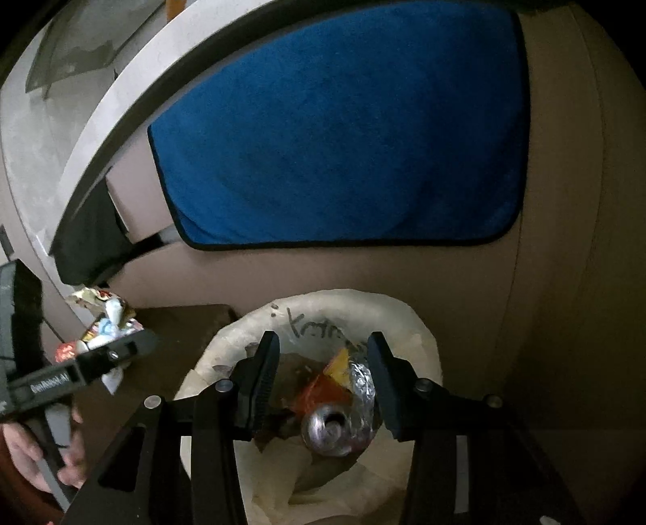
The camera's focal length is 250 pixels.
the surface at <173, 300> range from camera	38.7 cm
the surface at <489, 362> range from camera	29.7 cm
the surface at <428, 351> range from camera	16.2 cm
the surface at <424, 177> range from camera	17.4 cm
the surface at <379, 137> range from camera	16.4 cm
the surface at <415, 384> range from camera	7.6 cm
